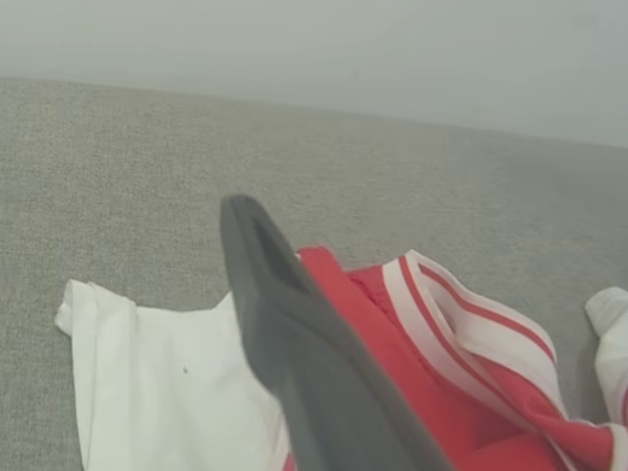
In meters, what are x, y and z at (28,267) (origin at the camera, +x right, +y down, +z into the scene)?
(-0.135, 0.017, 0.264)

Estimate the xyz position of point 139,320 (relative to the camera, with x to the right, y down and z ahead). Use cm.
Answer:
(-7.6, 3.9, 25.7)

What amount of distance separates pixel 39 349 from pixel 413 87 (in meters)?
0.590

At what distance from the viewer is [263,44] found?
641 millimetres

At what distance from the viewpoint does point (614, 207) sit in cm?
49.8

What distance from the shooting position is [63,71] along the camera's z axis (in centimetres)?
59.0

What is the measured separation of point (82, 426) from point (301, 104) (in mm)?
538

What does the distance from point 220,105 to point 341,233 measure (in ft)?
0.533

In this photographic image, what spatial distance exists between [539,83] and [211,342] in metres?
0.644

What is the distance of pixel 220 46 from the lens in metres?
0.627

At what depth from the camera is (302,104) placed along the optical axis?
0.703m

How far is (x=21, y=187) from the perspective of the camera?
30.5cm

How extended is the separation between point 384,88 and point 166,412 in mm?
562

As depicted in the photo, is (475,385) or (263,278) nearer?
(263,278)

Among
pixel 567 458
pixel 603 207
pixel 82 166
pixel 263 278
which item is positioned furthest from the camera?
pixel 603 207

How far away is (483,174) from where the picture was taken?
0.481 metres

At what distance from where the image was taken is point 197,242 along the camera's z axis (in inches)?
12.49

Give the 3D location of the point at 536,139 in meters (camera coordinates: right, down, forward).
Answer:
(0.188, -0.086, 0.585)

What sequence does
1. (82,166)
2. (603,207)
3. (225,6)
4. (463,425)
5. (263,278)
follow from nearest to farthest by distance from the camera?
(263,278) → (463,425) → (82,166) → (603,207) → (225,6)

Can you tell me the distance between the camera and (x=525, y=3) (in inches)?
27.64

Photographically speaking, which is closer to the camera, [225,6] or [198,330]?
[198,330]

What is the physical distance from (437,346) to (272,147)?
0.650 feet

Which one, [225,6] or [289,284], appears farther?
[225,6]
